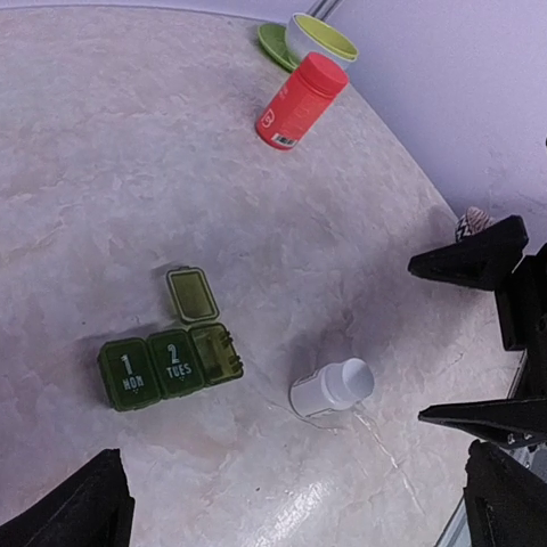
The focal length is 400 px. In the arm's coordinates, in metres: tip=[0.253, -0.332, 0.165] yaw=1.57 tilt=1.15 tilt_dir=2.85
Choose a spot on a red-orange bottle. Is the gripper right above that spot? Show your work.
Red-orange bottle: at (311, 88)
Where the gripper would land: (152, 494)
Offset right in the image ≈ 0.067 m
Offset up in the image ≈ 0.351 m
Image right, in the arm's axes = (cos(yaw), sin(yaw)) = (cos(1.57), sin(1.57)) = (0.001, 1.000)
Image up, in the arm's axes = (-sin(yaw), cos(yaw)) = (-1.000, 0.001)
Move = offset right × image right + offset up × image up = 0.067 × (0.001, 1.000) + 0.351 × (-1.000, 0.001) = (-0.351, 0.067) m
Target = tip + move = (0.253, -0.332) + (-0.351, 0.067) = (-0.098, -0.265) m
Length of the move = √((-0.351)² + 0.067²) = 0.357 m
Lined up (within 0.02 m)? 0.357 ≥ 0.02, so no
